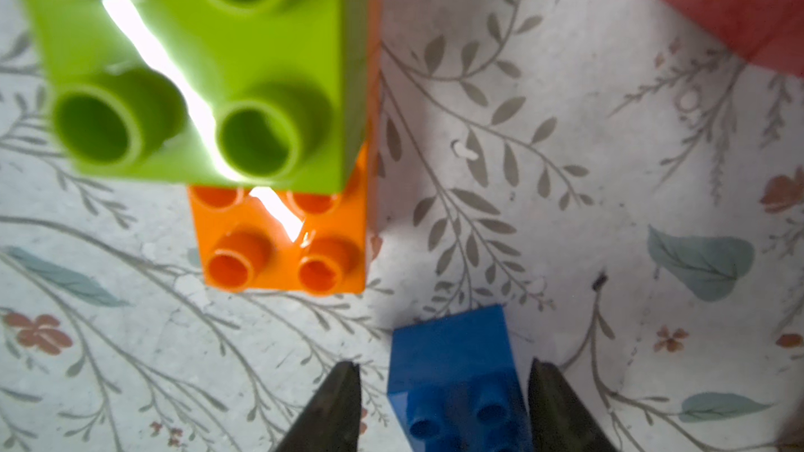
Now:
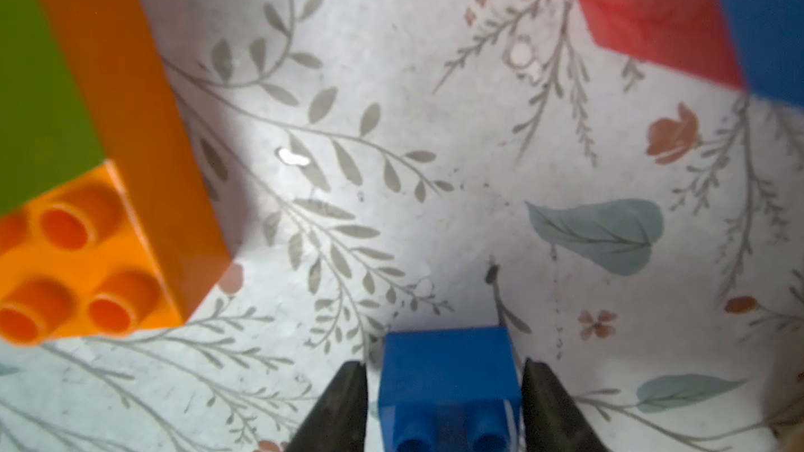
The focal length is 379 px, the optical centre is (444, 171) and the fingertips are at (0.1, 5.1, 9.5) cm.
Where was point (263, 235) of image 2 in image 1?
[413, 215]
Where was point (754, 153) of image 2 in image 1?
out of view
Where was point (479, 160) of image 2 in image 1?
[623, 183]
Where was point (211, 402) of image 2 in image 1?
[306, 361]
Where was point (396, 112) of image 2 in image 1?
[568, 128]
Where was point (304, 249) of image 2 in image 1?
[444, 233]
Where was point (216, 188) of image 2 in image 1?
[386, 166]
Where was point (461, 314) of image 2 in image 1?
[560, 314]
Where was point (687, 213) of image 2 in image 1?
[774, 257]
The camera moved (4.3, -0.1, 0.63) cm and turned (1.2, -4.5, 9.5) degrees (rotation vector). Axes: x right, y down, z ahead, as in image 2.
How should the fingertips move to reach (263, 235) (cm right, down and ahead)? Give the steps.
Same point in image 1: (413, 215)
Lens distortion: small
With the camera's turn undone = (413, 215) rotated by (-1.2, 4.5, -9.5) degrees = (451, 225)
Shift in x = 451 - 263 = 188 px
Pixels from centre = 451 - 444 = 7 px
Depth = (focal length × move right - pixels from centre × move ahead) / shift = (379 × 4.3 - 7 × 0.63) / 188 = (1629.7 - 4.41) / 188 = 1625.29 / 188 = 8.6 cm
Right of the camera = (x - centre x) × depth / focal length = (263 - 444) × 8.6 / 379 = -4.1 cm
Down from the camera = (y - centre y) × depth / focal length = (235 - 171) × 8.6 / 379 = 1.5 cm
From the fingertips = (right, down, depth) - fingertips = (-4.1, 1.5, 8.6) - (0.1, 5.1, 9.5) = (-4.2, -3.6, -0.9) cm
Between the fingers? no
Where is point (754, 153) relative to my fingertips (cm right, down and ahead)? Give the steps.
Same point in image 1: out of view, so can't triangulate
Depth by eye ≈ 8.4 cm
Right of the camera = (x - centre x) × depth / focal length = (754 - 444) × 8.4 / 379 = 6.9 cm
Down from the camera = (y - centre y) × depth / focal length = (153 - 171) × 8.4 / 379 = -0.4 cm
From the fingertips = (right, down, depth) - fingertips = (6.9, -0.4, 8.4) - (0.1, 5.1, 9.5) = (6.8, -5.5, -1.1) cm
Between the fingers? no
